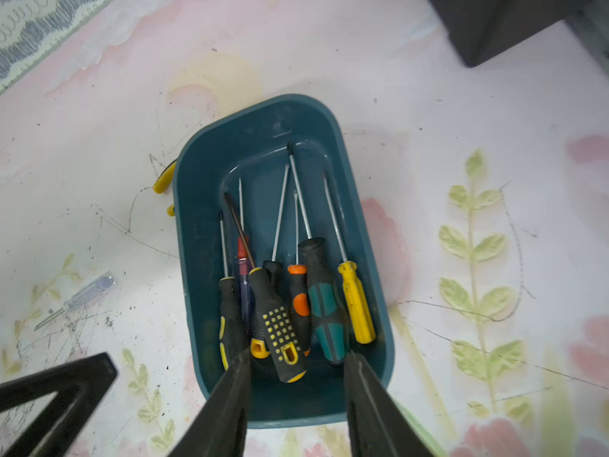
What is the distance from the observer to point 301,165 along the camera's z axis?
27.8cm

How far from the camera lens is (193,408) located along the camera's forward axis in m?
0.276

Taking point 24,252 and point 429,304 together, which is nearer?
point 429,304

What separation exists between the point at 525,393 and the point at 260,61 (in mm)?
403

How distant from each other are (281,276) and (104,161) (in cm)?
30.1

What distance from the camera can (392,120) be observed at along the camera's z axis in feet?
0.868

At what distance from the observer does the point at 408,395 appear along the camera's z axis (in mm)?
234

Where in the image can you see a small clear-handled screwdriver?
[83,295]

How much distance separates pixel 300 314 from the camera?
0.237m

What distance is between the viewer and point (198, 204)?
267 mm

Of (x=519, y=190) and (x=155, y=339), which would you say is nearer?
(x=519, y=190)

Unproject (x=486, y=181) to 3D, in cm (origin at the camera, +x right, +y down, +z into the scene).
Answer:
(16.6, -4.0, 24.0)

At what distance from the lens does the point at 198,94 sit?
1.063 feet

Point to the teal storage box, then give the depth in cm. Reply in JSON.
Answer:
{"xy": [249, 130], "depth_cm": 25.3}

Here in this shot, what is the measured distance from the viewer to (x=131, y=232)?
322mm

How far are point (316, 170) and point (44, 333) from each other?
0.417m

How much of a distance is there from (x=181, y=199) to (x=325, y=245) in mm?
149

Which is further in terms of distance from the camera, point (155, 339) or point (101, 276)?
point (101, 276)

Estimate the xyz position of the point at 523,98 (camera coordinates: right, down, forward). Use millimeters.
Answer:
(200, -111, 241)
